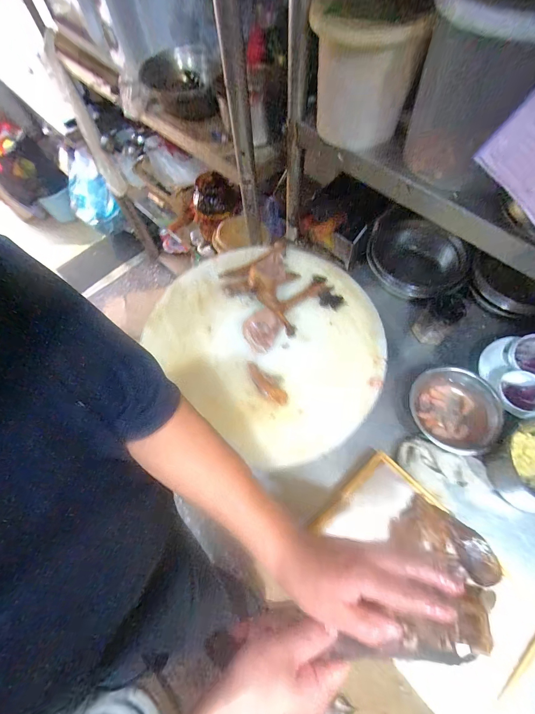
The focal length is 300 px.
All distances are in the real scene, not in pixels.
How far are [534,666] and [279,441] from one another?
49.2 centimetres

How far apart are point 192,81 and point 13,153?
5.085 feet

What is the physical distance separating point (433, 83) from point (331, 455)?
62.4cm

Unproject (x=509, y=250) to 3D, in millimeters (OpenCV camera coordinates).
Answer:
(368, -161, 458)

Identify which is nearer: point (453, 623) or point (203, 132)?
point (453, 623)

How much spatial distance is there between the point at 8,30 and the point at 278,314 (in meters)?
1.52

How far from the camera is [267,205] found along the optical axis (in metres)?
1.03

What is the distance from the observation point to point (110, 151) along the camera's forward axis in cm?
120.4

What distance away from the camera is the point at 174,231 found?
116.4cm

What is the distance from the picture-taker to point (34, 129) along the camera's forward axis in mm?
1806

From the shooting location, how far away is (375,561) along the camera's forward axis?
1.056 feet

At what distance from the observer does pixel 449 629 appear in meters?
0.29

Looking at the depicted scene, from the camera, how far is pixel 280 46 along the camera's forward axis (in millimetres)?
588

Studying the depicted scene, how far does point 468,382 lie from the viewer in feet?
1.90

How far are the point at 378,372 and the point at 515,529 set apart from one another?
35.7cm

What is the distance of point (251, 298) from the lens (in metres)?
0.57

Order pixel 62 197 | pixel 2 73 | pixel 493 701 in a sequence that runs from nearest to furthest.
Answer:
pixel 493 701 → pixel 2 73 → pixel 62 197

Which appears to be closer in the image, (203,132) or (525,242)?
(525,242)

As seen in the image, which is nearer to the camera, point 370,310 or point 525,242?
point 525,242

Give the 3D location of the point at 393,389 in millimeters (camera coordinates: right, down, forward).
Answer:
(257, 65, 614)

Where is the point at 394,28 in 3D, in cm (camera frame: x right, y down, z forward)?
(15.5, -40.1, 36.9)

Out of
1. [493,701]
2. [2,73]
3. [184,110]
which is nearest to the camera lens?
[493,701]

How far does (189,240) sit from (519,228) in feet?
3.22
